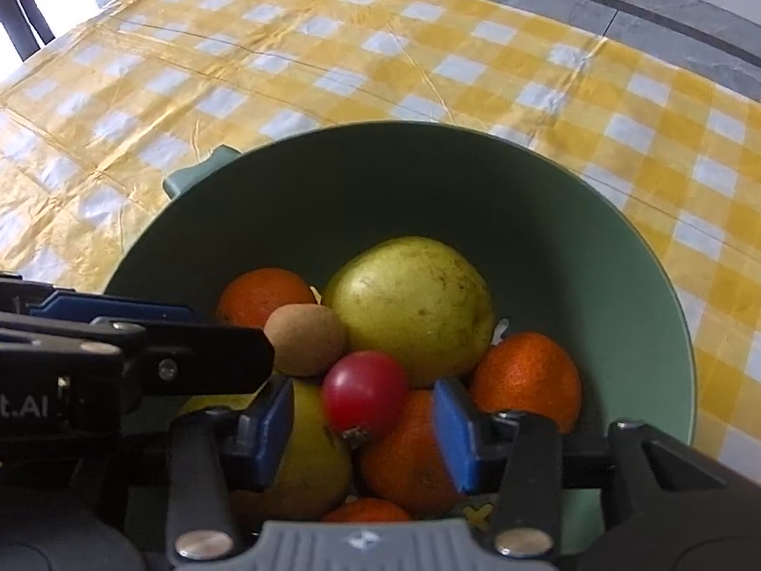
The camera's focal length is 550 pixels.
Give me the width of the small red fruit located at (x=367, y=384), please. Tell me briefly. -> Roughly 2.9 cm.
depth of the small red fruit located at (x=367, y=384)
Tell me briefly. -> Roughly 17.1 cm from the viewpoint.
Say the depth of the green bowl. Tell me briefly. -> Roughly 20.4 cm.
